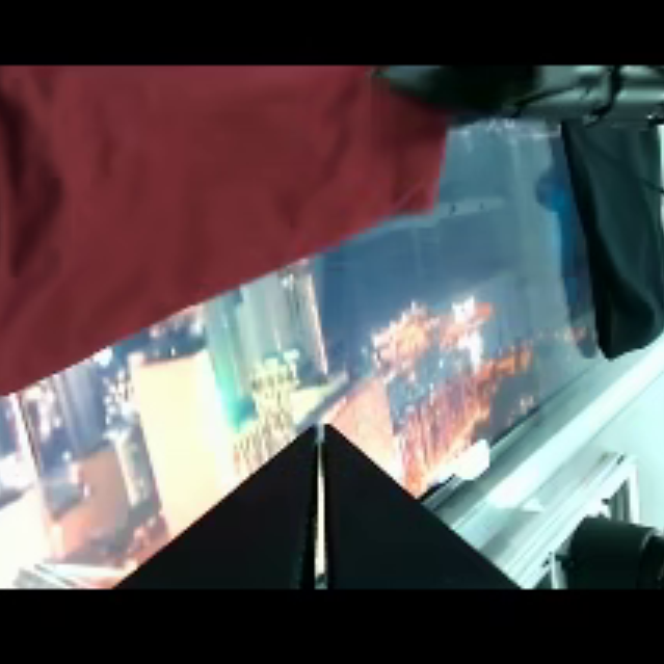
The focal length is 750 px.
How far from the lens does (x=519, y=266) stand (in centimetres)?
71.9

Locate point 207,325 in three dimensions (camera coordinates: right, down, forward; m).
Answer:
(-0.072, -0.004, 0.433)

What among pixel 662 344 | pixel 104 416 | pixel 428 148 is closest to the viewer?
pixel 104 416

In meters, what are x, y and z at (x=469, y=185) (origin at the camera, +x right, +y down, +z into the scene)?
(0.117, -0.125, 0.643)

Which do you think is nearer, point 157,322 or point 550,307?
point 157,322

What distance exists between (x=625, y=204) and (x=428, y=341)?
0.37m

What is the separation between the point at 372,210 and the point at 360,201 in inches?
0.66

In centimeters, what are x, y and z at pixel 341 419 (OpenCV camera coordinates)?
(0.7, 6.2, 52.9)

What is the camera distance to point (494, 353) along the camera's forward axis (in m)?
0.69

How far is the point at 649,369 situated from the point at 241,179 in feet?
2.44

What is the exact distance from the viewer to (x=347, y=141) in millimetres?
506

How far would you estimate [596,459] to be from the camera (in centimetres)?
89.3

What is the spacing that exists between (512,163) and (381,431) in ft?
0.97

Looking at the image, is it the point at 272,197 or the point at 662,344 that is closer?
the point at 272,197

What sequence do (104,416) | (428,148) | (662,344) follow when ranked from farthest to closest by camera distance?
(662,344) > (428,148) > (104,416)

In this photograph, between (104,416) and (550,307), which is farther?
(550,307)

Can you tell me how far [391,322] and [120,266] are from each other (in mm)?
242

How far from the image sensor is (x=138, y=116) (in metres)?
0.39

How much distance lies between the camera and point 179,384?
419 mm

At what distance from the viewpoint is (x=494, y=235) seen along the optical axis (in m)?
0.68

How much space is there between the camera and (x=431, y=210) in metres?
0.60

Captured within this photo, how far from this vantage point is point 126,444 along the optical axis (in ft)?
1.30

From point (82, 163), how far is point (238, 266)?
11.3 cm
